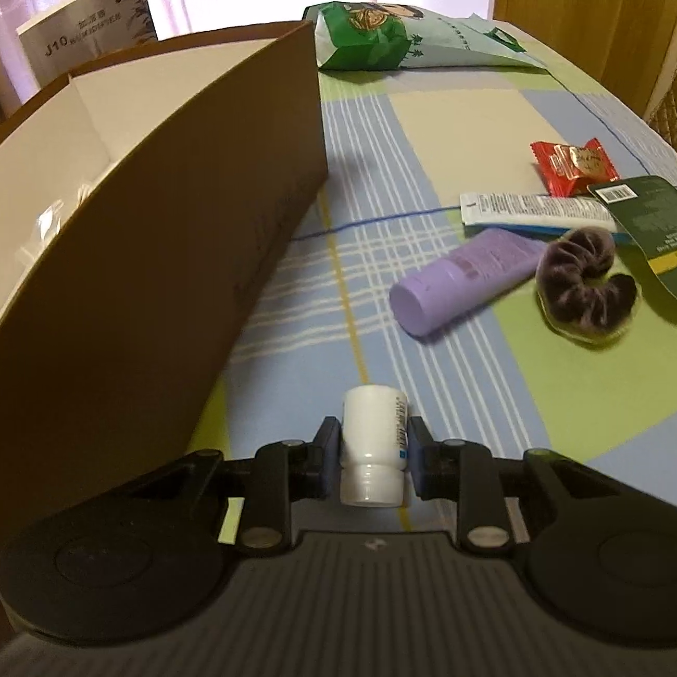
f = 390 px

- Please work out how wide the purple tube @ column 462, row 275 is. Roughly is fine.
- about 34 mm
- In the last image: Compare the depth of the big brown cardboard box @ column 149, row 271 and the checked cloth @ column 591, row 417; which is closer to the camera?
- the big brown cardboard box
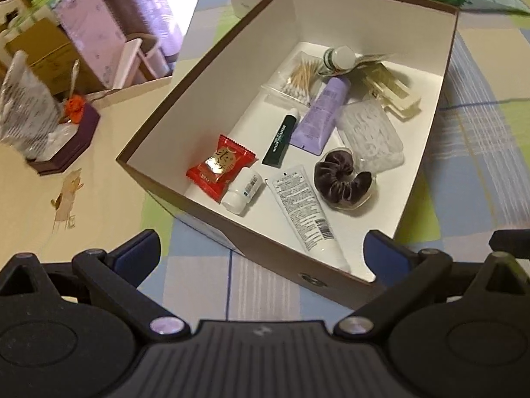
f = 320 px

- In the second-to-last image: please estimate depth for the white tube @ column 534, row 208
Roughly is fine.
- about 221 mm
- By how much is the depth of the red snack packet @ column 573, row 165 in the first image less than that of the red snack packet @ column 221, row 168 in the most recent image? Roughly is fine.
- 126 mm
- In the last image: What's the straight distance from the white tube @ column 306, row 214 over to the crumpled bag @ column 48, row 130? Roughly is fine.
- about 959 mm
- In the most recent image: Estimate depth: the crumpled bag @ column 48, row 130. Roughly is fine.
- about 896 mm
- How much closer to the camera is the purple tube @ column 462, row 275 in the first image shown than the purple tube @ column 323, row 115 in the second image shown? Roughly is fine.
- 207 mm
